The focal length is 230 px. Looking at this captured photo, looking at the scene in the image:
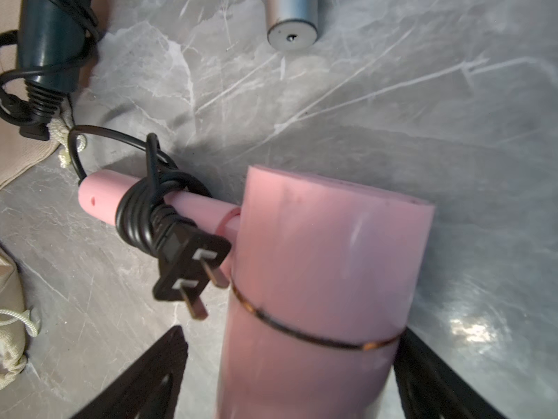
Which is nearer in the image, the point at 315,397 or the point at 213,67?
the point at 315,397

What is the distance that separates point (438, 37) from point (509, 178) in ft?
0.21

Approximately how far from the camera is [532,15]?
8.8 cm

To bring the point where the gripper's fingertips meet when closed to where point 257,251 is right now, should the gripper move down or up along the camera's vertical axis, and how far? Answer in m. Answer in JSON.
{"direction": "up", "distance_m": 0.037}

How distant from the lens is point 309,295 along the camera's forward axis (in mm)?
64

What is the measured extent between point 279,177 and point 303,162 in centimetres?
6.8

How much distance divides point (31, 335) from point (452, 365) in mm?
376

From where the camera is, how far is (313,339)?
0.213 feet

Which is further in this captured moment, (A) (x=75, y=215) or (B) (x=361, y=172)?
(A) (x=75, y=215)

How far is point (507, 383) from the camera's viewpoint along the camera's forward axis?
0.10m

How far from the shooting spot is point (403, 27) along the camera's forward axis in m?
0.11

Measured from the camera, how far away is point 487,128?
0.10m

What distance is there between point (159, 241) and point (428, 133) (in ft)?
0.41

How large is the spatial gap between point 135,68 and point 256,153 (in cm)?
12.1

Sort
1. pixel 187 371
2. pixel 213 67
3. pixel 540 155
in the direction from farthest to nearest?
pixel 187 371
pixel 213 67
pixel 540 155

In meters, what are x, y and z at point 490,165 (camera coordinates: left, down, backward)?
(-0.091, -0.018, -0.097)

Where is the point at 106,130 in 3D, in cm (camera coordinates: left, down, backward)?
(11.5, -4.9, -16.1)

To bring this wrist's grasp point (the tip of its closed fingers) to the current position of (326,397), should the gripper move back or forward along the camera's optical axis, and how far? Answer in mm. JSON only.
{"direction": "back", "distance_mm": 29}

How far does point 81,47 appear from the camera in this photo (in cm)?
17.8

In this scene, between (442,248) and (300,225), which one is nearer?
(300,225)

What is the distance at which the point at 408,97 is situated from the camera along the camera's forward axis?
10.7 cm

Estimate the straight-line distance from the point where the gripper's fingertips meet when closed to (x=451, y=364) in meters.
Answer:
0.08

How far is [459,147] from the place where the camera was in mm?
101

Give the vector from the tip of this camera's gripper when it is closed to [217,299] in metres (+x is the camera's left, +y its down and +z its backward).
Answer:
(0.046, 0.008, -0.064)

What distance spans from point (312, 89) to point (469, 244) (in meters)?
0.10

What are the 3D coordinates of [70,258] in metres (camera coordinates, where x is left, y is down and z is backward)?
(0.193, 0.042, -0.226)

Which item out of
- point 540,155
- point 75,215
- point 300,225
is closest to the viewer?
point 300,225
